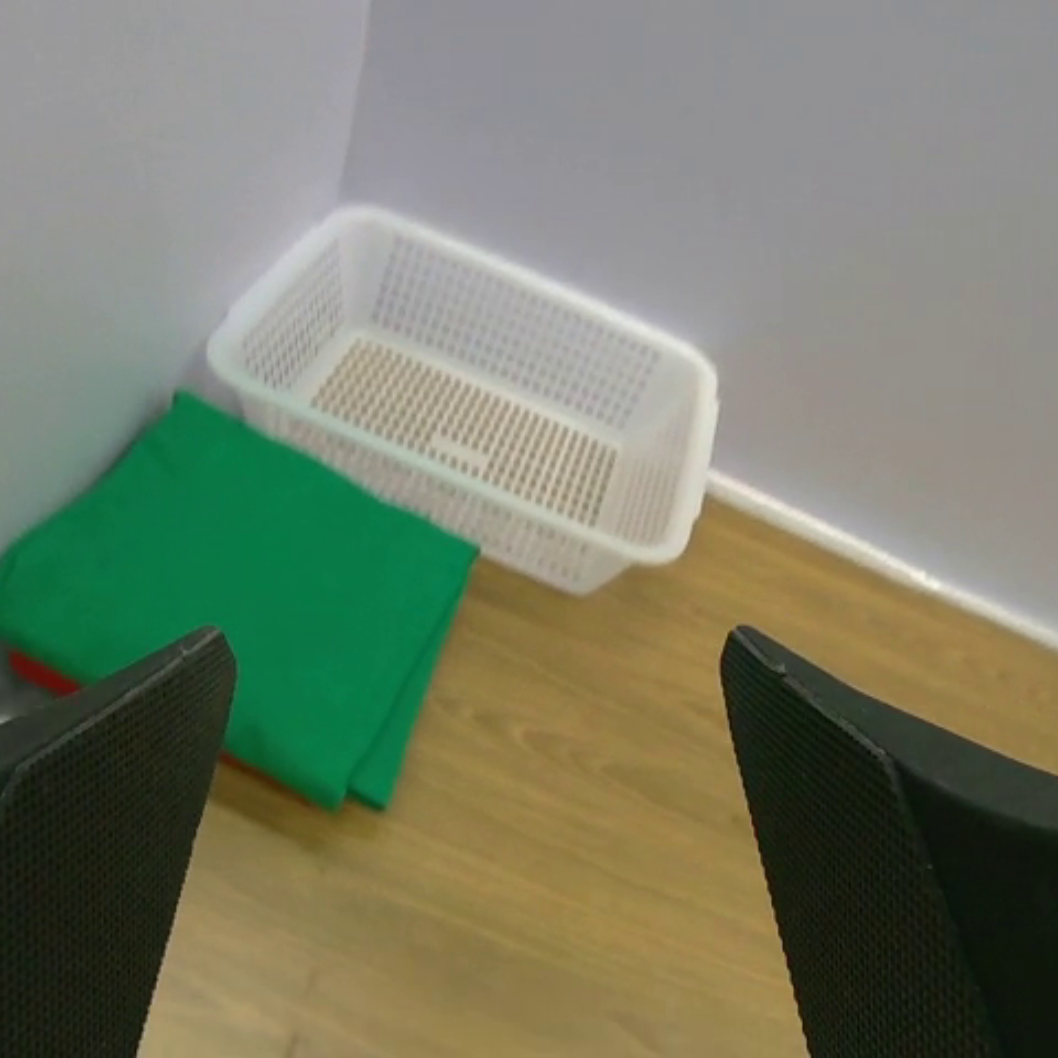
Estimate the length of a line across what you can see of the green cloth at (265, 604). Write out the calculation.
Actual span ≈ 23.4 cm
Endpoints: (68, 504), (426, 686)
Span in pixels = sqrt((426 - 68)^2 + (686 - 504)^2) = 402 px
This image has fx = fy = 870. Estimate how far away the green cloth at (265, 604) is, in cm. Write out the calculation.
Depth = focal length * actual span / span in pixels = 870 * 23.4 / 402 = 50.6 cm
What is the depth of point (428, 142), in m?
0.69
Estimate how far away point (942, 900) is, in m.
0.07
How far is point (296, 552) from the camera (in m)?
0.54
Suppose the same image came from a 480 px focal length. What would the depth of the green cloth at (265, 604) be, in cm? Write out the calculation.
Depth = focal length * actual span / span in pixels = 480 * 23.4 / 402 = 27.9 cm
